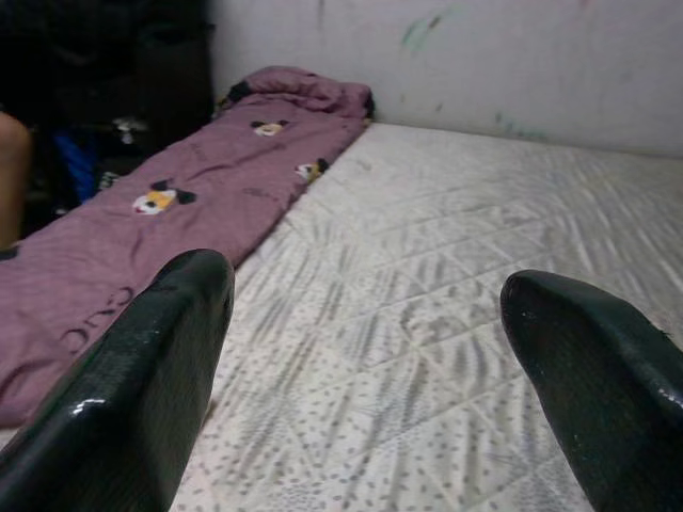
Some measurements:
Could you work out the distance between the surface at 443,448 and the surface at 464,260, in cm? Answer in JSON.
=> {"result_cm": 36.7}
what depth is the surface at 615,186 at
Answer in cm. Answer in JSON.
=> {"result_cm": 104.4}
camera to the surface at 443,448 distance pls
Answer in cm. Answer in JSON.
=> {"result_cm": 45.5}
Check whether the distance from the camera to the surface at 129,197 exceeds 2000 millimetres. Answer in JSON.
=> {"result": false}
